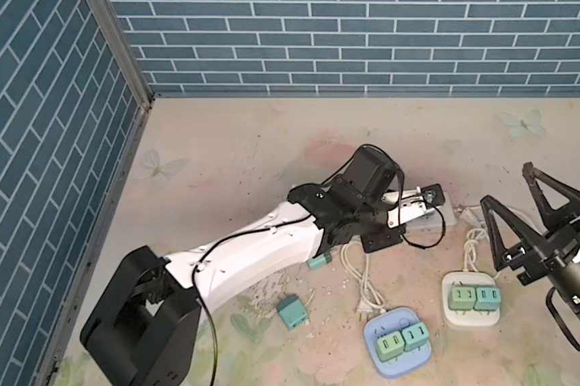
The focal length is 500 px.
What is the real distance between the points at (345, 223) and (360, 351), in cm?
35.0
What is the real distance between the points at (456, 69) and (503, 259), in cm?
75.1
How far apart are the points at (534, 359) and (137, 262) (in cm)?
67.9
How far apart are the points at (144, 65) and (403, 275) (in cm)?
79.3
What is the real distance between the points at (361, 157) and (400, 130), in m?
0.528
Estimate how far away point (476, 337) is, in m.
0.865
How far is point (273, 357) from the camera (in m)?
0.845
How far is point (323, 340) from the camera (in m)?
0.861
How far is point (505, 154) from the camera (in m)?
1.148
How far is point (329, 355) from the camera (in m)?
0.847
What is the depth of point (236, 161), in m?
1.112
